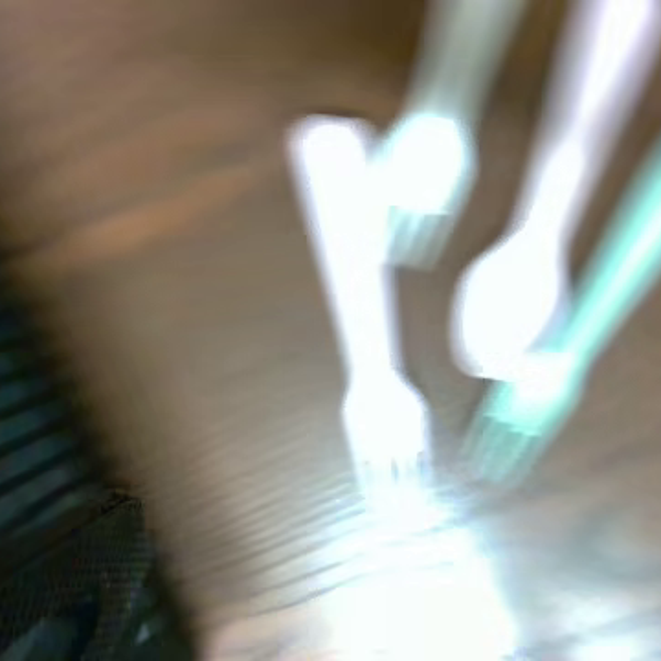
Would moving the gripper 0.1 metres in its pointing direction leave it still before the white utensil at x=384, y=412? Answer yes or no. Yes.
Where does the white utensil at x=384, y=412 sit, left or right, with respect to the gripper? Left, I think.
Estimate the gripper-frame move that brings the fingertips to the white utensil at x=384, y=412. Move 0.015 metres left, 0.063 metres down and 0.139 metres forward.
